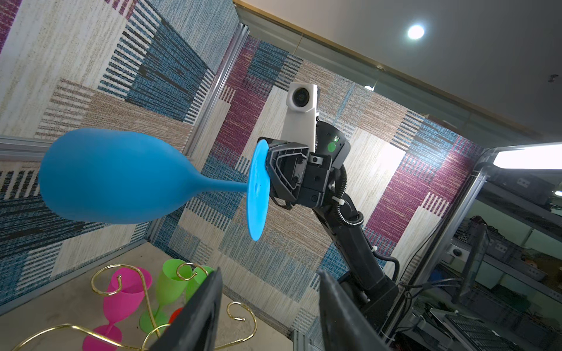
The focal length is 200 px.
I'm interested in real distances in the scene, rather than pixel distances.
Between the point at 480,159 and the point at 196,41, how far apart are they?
1.038 meters

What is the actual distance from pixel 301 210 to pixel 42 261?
77.6cm

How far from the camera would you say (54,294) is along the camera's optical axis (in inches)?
20.04

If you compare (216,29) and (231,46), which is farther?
(231,46)

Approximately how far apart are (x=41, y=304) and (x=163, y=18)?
0.722 meters

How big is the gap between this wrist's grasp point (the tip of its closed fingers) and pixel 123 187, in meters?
0.127

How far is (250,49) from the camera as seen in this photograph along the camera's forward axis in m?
0.822

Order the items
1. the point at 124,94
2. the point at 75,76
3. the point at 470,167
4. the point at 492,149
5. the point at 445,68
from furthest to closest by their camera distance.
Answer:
the point at 445,68 → the point at 470,167 → the point at 492,149 → the point at 124,94 → the point at 75,76

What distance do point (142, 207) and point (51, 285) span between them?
2.215 feet

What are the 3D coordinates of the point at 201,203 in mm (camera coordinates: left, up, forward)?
(303, -138, 873)

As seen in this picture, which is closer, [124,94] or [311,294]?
[124,94]

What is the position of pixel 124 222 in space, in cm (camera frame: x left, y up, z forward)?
(12.1, -4.1, 16.4)

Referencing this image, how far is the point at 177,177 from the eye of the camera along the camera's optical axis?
6.39 inches

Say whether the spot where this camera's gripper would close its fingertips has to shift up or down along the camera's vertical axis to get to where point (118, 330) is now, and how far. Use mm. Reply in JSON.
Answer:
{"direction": "down", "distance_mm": 338}

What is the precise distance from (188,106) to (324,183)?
671 mm

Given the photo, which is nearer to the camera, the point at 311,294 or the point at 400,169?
the point at 400,169

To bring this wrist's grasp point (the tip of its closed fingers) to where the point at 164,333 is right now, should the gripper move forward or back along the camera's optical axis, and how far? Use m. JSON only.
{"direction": "back", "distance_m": 0.035}

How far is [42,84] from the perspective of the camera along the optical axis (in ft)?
1.150

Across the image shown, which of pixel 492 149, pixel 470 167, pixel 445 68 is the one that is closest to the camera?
pixel 492 149

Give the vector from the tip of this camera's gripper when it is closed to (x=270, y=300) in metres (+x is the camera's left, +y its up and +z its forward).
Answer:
(-0.003, -0.466, 0.737)

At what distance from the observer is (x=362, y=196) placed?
762mm

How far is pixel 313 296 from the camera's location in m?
0.803

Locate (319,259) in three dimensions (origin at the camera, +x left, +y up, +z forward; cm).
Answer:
(-19.9, -34.2, 79.5)

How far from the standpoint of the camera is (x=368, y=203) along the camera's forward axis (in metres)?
0.760

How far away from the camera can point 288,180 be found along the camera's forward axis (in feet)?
0.765

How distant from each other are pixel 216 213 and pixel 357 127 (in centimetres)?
66.7

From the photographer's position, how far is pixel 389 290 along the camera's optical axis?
39.3 centimetres
